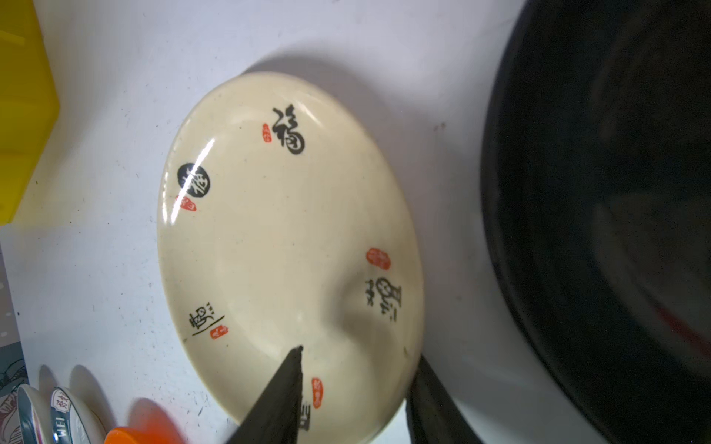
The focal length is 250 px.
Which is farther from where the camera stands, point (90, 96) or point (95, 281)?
point (95, 281)

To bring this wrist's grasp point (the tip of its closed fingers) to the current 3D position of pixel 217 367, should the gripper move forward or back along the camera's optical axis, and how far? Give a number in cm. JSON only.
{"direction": "forward", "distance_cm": 3.2}

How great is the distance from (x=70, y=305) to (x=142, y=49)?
0.313 meters

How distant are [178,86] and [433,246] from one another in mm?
167

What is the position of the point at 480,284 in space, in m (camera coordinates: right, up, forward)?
(0.041, -0.020, 0.082)

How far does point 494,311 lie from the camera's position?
81 millimetres

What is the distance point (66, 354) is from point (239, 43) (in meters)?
0.450

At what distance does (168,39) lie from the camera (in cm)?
14.7

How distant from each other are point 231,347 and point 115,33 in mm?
221

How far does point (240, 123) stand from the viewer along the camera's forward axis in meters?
0.104

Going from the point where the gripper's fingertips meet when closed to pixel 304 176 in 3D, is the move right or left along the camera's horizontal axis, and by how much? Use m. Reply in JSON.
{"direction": "left", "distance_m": 0.018}

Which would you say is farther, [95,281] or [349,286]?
[95,281]

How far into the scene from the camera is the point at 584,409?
2.26 inches

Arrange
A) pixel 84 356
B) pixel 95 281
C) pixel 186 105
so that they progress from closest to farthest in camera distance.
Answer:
pixel 186 105
pixel 95 281
pixel 84 356

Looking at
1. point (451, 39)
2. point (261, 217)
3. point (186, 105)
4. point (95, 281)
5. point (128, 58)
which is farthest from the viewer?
point (95, 281)

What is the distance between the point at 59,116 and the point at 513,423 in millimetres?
417

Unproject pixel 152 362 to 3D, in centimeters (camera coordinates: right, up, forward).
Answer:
(-16.6, -11.1, 20.4)

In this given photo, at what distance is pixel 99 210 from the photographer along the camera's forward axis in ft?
0.735

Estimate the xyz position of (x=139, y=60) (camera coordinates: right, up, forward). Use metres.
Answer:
(-0.143, 0.099, 0.165)

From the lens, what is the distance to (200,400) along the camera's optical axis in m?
0.175

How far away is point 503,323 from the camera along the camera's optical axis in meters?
0.080

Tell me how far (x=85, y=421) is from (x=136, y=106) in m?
0.303

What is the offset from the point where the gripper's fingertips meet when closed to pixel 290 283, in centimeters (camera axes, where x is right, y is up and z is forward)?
(-2.7, 2.3, 1.6)

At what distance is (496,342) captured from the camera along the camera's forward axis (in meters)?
0.082

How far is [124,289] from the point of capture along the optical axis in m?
0.215

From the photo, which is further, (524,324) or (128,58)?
(128,58)

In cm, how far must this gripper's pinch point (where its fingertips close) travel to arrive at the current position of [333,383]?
1.4
